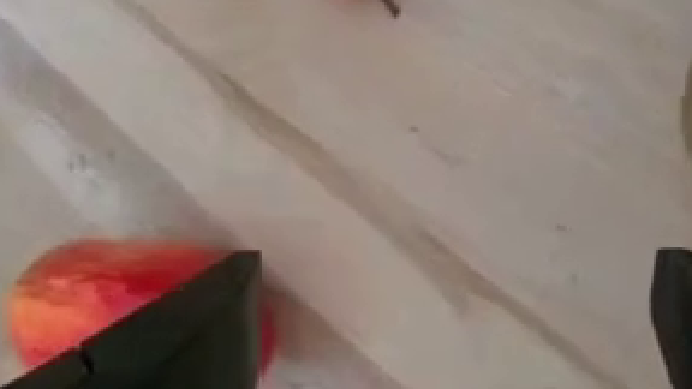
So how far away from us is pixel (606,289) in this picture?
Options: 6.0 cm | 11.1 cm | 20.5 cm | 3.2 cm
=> 20.5 cm
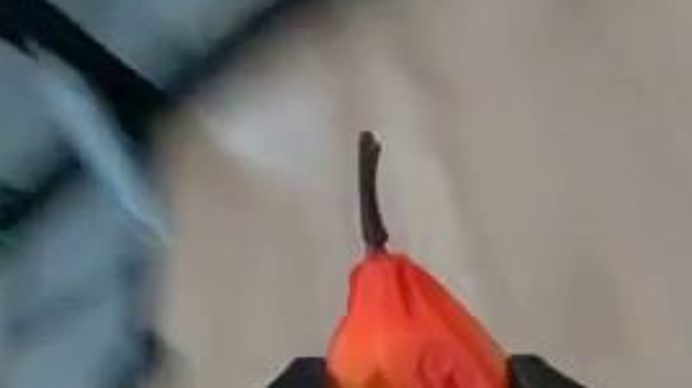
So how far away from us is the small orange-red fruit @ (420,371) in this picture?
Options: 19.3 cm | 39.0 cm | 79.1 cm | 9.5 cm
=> 9.5 cm
